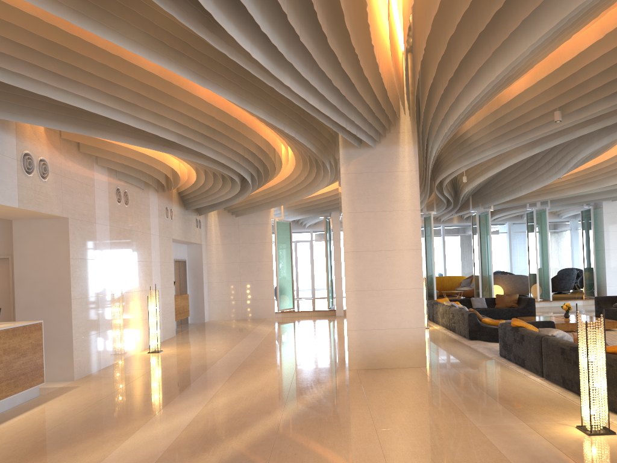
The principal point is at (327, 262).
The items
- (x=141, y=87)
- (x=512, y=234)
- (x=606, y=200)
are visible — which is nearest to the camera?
(x=141, y=87)

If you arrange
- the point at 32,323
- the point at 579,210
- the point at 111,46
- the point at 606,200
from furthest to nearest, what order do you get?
the point at 579,210
the point at 606,200
the point at 32,323
the point at 111,46

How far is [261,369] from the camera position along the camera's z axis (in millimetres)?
8876

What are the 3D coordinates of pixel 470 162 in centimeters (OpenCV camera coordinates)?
(281, -195, 1045)

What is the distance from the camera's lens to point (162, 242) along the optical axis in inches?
530

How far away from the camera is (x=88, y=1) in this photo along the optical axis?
3.99m

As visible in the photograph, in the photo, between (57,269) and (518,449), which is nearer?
(518,449)

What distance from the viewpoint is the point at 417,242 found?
8514 millimetres

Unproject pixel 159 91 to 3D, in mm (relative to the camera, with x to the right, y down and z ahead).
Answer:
(-2059, -2093, 6564)

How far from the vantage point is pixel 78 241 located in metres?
8.81

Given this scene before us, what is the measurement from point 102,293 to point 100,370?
1366 millimetres

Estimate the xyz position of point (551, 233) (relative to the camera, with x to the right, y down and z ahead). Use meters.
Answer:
(10.83, -1.39, 25.83)

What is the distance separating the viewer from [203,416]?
6.07 m

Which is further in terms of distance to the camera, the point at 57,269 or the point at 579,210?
the point at 579,210

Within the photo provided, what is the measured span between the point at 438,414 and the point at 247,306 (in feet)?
43.2

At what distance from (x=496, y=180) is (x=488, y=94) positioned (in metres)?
9.35

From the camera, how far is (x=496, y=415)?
5.66m

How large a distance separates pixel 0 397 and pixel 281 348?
5466 millimetres

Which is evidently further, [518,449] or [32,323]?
[32,323]

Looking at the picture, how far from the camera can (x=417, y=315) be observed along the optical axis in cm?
850

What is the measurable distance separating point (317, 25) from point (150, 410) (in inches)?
188

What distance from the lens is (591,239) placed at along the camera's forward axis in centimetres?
1856

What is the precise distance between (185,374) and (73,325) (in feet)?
6.35
